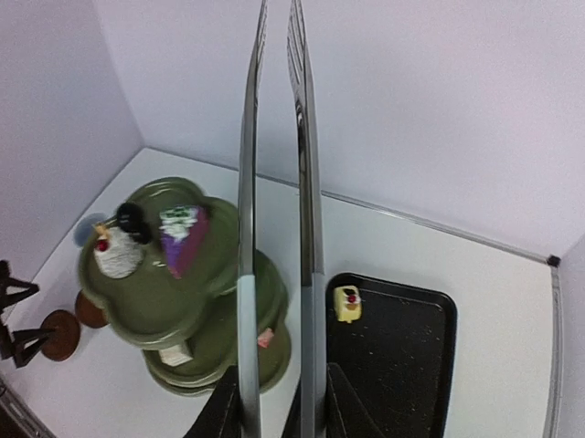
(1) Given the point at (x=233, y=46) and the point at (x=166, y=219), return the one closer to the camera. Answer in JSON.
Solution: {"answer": "point at (x=166, y=219)"}
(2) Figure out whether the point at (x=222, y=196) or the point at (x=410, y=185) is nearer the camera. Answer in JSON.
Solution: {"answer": "point at (x=410, y=185)"}
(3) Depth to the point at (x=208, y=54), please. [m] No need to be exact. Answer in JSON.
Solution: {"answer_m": 0.55}
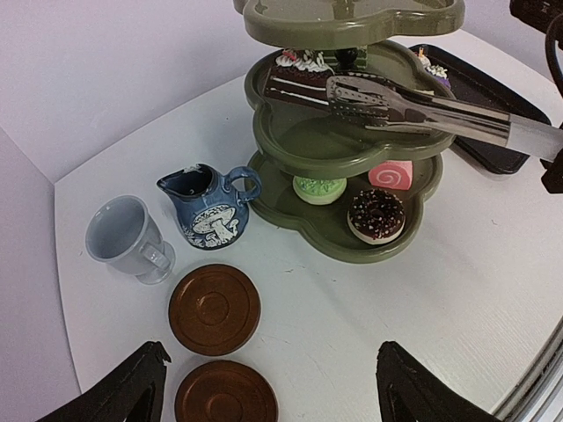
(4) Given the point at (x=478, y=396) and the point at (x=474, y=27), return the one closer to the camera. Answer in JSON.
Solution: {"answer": "point at (x=478, y=396)"}
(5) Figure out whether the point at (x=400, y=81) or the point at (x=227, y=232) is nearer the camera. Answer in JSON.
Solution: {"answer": "point at (x=400, y=81)"}
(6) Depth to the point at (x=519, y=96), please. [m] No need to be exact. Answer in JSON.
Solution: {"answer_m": 0.42}
